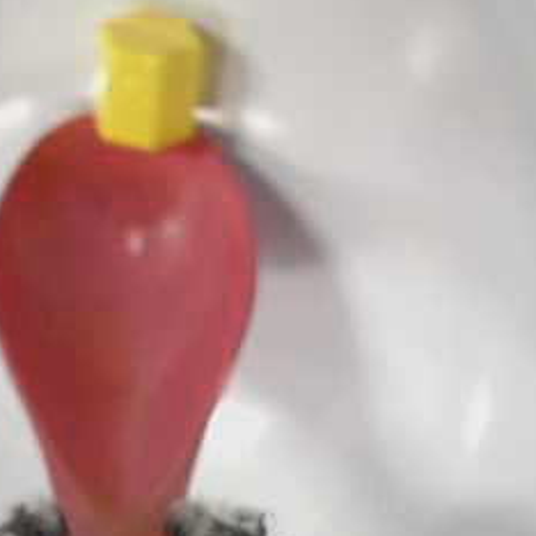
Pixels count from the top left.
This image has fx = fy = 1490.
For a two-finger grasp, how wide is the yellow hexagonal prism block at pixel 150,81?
0.5 inches
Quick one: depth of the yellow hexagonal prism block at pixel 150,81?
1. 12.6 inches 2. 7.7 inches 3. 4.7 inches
2
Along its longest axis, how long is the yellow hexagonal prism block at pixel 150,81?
0.7 inches
